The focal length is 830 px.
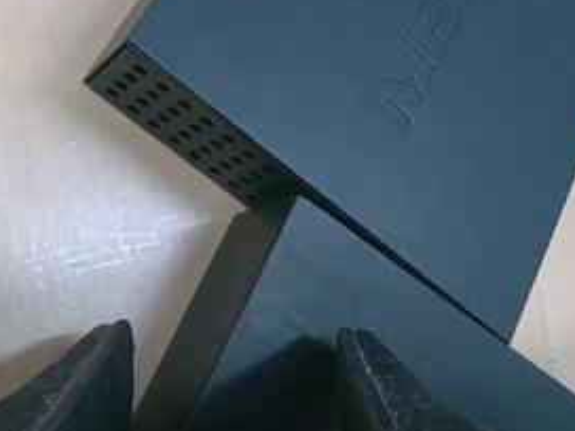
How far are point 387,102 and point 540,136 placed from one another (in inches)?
1.65

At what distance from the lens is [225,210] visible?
0.17 metres

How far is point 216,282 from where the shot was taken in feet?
0.51

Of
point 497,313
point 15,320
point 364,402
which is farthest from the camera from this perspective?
point 497,313

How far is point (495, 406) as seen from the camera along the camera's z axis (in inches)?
6.51

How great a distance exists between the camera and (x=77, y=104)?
155 mm

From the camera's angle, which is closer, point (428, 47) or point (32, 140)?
point (32, 140)

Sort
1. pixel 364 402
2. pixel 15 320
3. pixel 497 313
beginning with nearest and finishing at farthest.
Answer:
1. pixel 364 402
2. pixel 15 320
3. pixel 497 313

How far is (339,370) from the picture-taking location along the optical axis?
13.9cm

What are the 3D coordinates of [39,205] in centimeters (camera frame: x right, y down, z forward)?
(-4.5, -0.2, 14.8)

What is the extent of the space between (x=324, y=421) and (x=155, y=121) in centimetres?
6.3

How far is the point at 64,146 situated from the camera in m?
0.15

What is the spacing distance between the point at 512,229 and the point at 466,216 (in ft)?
0.04

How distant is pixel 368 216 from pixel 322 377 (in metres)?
0.03

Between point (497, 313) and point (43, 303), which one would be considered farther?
point (497, 313)

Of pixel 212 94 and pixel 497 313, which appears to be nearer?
pixel 212 94

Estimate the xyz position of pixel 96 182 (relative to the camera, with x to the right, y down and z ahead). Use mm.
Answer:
(-36, -6, 155)

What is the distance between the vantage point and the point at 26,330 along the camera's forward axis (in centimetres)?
14.4

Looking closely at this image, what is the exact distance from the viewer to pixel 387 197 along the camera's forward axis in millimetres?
158

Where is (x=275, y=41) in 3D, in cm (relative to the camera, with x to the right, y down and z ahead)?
(-0.2, -3.1, 15.2)

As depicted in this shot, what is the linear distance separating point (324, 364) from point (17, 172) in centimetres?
6.5

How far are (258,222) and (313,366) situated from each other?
29mm

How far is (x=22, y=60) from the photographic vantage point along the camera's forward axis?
15.1 centimetres
